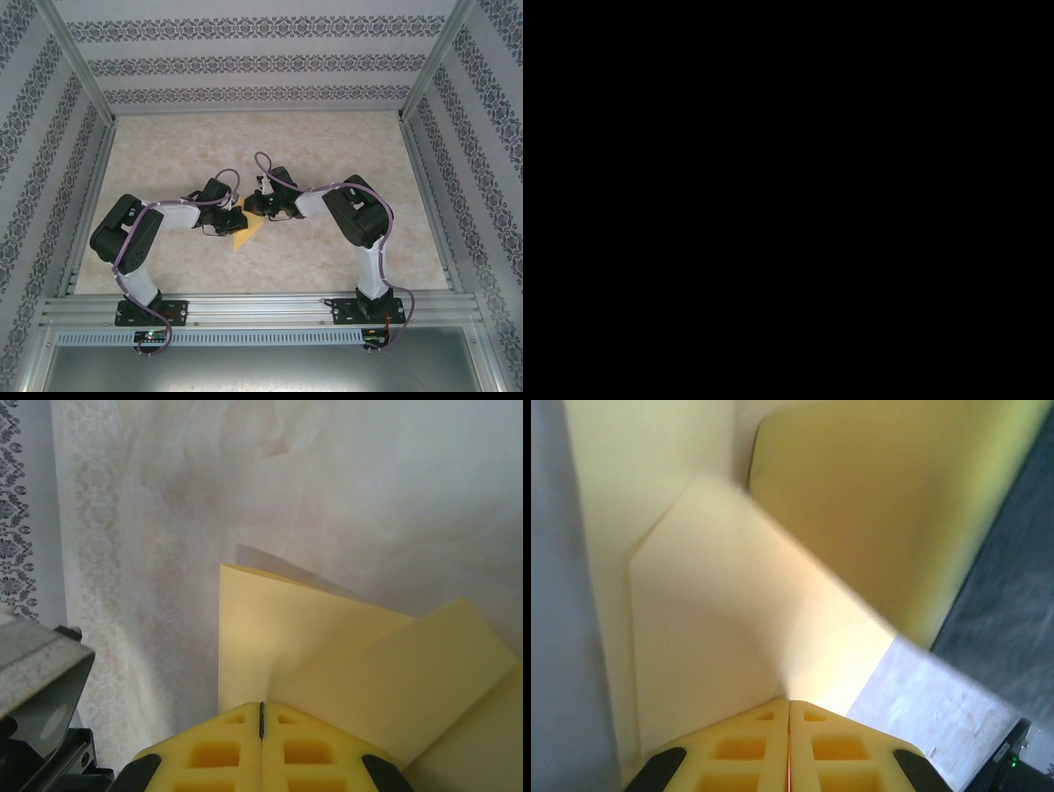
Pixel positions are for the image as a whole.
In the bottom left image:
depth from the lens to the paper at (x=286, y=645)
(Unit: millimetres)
Maybe 90 millimetres.
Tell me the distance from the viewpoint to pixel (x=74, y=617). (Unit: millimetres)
Depth: 432 millimetres.
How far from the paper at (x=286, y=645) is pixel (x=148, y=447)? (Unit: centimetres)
Around 13.4 centimetres.
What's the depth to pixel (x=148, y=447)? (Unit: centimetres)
Pixel (x=148, y=447) sits about 16.3 centimetres away.
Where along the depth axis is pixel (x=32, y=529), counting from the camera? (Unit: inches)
Roughly 19.8 inches.
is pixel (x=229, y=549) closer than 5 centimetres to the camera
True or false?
false
